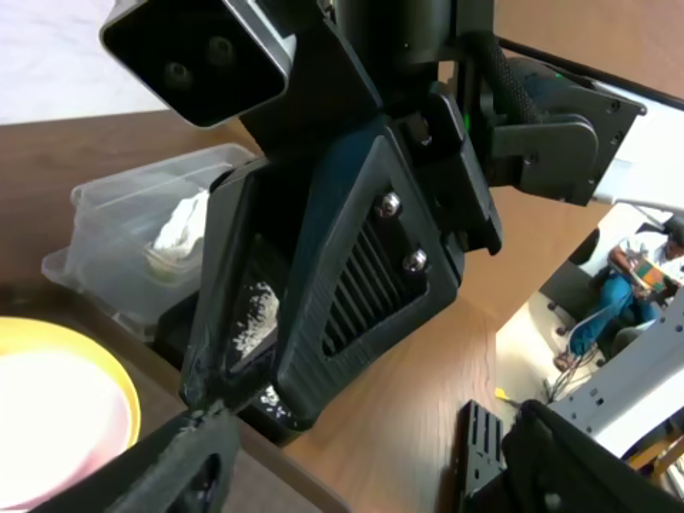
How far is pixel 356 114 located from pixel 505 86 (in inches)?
3.16

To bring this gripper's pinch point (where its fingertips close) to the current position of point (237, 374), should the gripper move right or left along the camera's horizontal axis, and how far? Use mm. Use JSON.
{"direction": "left", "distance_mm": 34}

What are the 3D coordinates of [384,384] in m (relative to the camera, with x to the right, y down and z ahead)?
(0.059, 0.176, 0.637)

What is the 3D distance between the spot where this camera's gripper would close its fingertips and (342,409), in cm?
48.6

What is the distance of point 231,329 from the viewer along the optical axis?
0.452 ft

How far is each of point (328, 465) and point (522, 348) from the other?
9.533 feet

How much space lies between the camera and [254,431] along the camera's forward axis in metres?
0.450

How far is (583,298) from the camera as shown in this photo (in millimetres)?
3431

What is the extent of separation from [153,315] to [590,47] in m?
0.756

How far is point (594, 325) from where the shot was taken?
2.971m

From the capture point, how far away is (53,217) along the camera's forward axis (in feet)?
1.806

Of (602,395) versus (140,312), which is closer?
(602,395)

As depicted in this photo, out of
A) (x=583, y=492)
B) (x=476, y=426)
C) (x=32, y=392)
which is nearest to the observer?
(x=583, y=492)

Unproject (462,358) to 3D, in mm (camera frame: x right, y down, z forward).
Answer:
(214, 180, 806)

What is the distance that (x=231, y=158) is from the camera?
2.335 feet

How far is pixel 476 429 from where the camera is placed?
614 millimetres

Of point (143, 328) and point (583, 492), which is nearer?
point (583, 492)

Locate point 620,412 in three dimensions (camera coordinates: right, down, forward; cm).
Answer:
(23.3, 13.0, 36.8)

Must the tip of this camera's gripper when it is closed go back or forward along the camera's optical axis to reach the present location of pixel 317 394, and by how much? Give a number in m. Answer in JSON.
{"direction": "forward", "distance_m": 0.018}

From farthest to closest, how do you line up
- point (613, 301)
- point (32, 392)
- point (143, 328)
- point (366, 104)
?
point (613, 301) > point (143, 328) > point (32, 392) > point (366, 104)

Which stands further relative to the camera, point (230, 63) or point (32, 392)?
point (32, 392)

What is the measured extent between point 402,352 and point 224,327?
61.0 cm

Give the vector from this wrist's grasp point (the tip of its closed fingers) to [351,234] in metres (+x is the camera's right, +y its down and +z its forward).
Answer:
(-0.003, -0.040, 0.034)

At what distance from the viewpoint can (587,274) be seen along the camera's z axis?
11.050 feet

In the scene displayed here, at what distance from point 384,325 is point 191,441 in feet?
0.228

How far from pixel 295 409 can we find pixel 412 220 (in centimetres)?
7.0

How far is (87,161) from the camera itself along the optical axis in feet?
2.181
